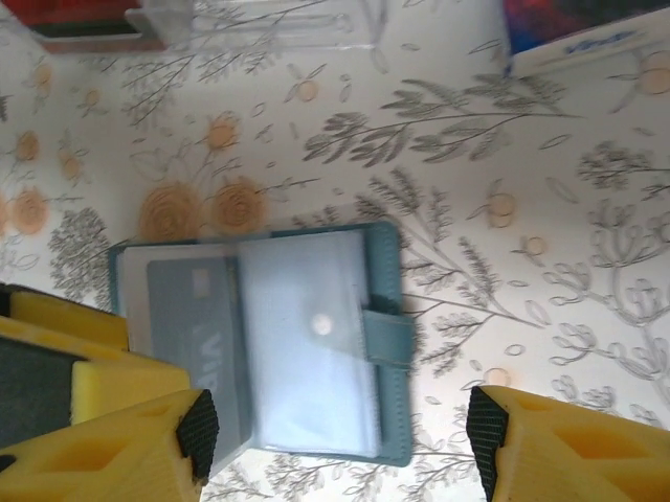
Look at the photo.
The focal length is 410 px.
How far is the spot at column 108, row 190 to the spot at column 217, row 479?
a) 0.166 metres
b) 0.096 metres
a) 0.166 metres
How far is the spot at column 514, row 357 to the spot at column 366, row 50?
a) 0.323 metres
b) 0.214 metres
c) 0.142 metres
c) 0.142 metres
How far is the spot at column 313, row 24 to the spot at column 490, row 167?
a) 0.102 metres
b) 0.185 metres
a) 0.102 metres
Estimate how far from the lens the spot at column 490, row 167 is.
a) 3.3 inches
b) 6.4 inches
b) 6.4 inches
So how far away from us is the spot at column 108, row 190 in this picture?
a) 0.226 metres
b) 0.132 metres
a) 0.226 metres
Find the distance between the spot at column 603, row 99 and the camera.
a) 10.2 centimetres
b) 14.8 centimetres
b) 14.8 centimetres
